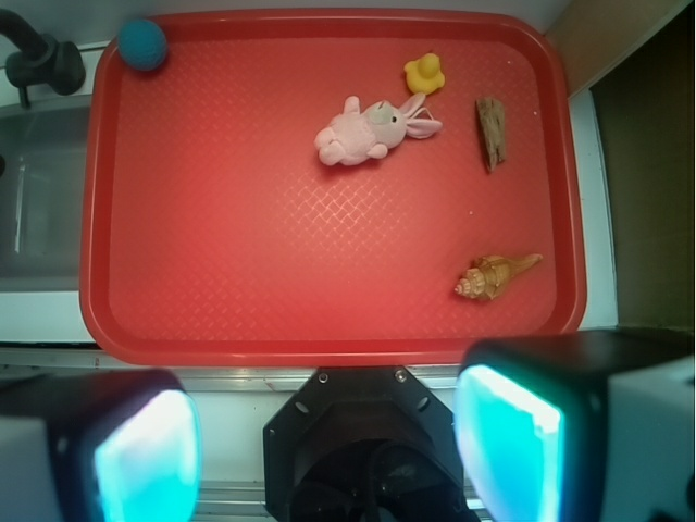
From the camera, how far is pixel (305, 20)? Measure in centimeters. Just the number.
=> 29.3
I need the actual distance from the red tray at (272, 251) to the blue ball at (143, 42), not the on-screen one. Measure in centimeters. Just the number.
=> 20.3
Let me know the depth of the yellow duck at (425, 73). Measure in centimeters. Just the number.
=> 28.7
